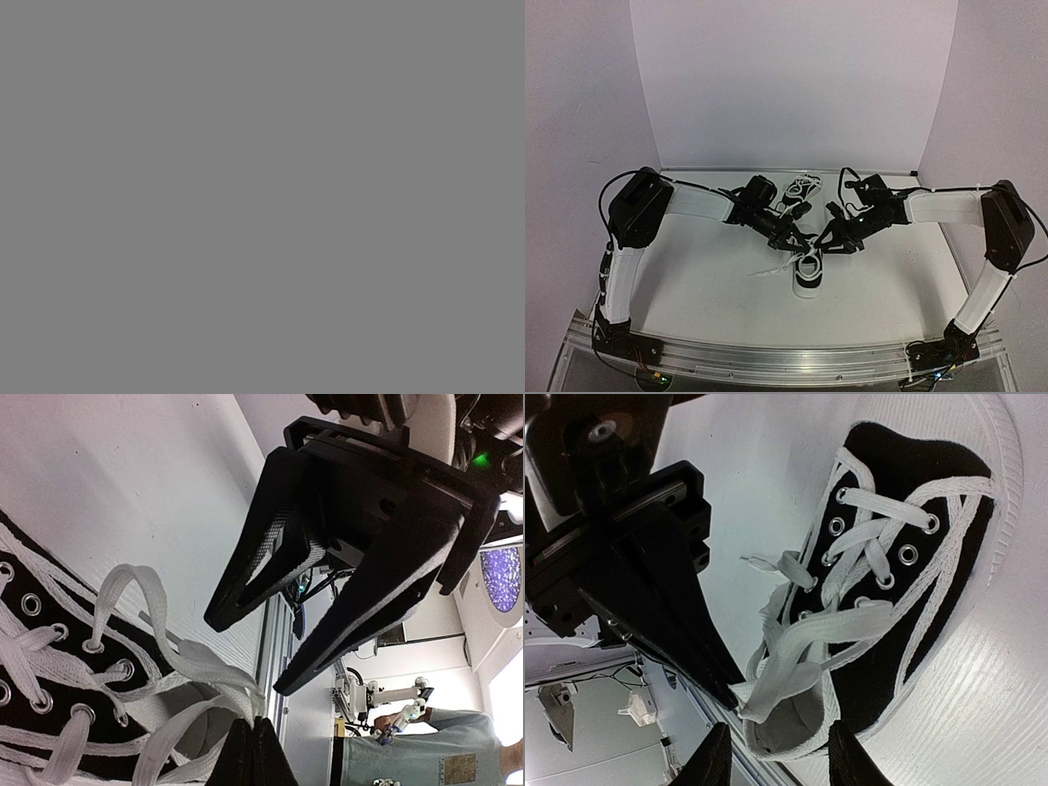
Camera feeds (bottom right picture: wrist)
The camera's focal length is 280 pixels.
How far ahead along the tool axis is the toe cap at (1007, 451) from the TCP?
34 millimetres.

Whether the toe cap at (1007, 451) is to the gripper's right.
Yes.

